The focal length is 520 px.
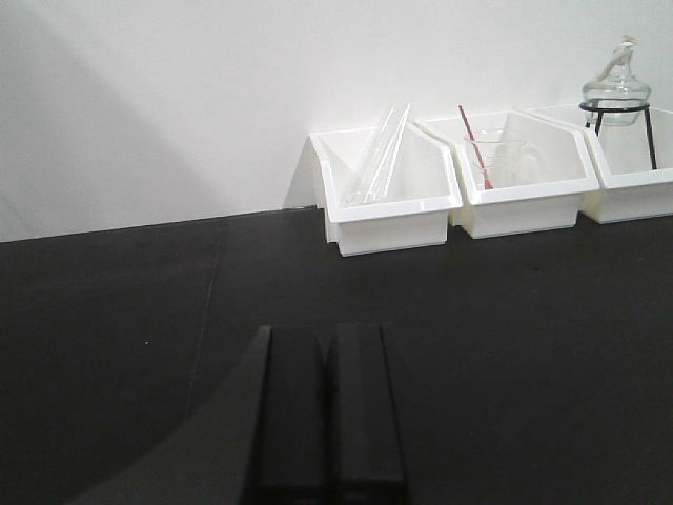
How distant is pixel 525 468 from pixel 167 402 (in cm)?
26.8

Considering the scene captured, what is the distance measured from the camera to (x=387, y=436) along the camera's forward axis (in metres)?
0.079

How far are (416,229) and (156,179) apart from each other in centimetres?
40.8

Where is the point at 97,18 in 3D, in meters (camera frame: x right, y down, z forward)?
(-0.307, -0.278, 0.699)

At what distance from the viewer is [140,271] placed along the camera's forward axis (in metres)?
0.649

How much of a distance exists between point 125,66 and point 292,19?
0.242 m

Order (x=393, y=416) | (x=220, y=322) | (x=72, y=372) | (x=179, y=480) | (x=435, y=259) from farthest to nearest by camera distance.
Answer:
(x=435, y=259) > (x=220, y=322) > (x=72, y=372) > (x=393, y=416) > (x=179, y=480)

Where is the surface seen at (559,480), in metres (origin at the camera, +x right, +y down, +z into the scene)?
(0.143, 0.156, 0.321)

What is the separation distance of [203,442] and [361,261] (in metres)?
0.549

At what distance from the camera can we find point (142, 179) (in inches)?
30.86

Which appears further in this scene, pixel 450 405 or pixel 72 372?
pixel 72 372

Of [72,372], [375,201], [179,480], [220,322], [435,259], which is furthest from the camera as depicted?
[375,201]

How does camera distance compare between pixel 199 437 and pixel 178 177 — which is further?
pixel 178 177

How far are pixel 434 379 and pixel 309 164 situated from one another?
0.461m

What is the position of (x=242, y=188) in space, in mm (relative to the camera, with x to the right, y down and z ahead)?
(-132, -59, 808)

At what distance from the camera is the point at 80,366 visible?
0.471m

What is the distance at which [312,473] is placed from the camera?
66 mm

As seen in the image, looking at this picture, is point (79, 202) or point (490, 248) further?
point (79, 202)

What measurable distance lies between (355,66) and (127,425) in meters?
0.563

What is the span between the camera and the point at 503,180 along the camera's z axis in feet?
2.552

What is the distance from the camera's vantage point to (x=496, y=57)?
776 millimetres

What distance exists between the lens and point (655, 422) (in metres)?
0.356

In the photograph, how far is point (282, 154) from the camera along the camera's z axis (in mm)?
794
